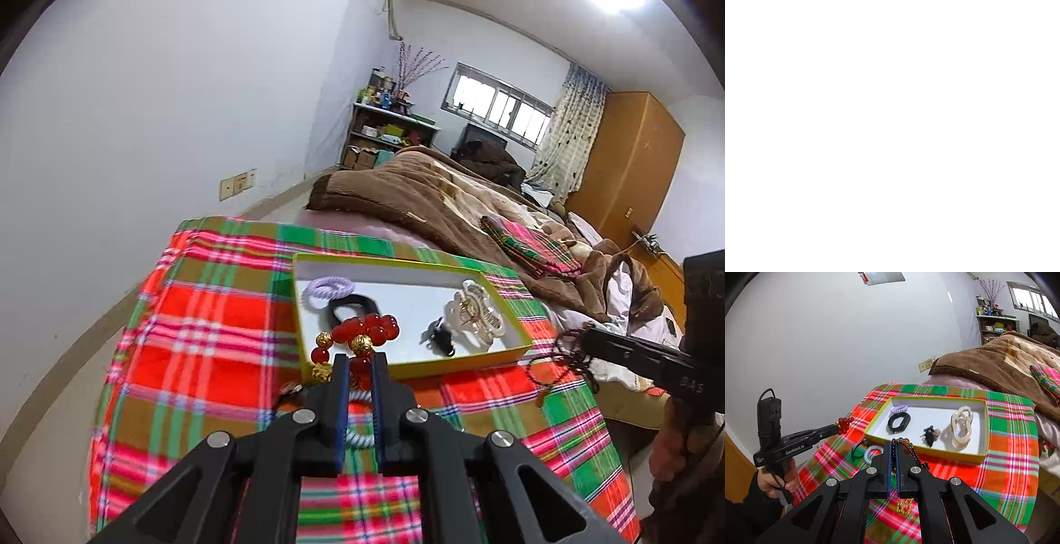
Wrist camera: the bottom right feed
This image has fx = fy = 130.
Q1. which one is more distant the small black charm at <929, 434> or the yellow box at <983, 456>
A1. the small black charm

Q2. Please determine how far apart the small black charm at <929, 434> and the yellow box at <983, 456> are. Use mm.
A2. 125 millimeters

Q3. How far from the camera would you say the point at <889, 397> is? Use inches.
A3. 18.5 inches

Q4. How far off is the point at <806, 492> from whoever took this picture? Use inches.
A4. 9.7 inches

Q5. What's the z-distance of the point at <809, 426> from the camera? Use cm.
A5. 90.8 centimeters

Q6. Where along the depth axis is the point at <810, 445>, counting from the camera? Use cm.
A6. 17.2 centimeters

